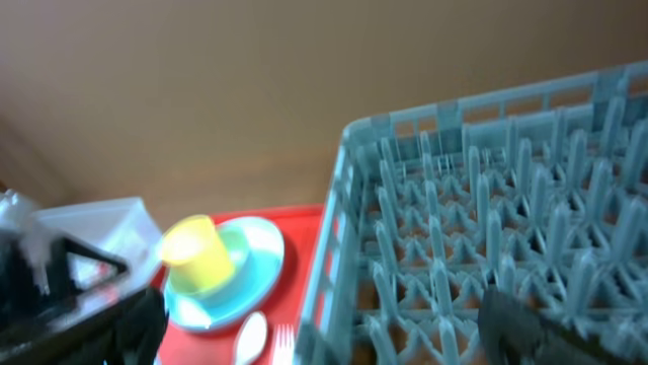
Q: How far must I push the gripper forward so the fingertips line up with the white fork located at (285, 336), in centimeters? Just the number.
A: 18.8
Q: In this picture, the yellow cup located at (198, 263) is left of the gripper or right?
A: left
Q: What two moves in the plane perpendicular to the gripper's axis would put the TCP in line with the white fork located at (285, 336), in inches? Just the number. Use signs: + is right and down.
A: [-1.6, 9.3]
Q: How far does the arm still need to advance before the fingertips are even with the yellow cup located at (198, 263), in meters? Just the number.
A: 0.249
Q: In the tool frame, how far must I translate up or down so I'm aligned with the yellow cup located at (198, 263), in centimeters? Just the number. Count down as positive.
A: 18.5
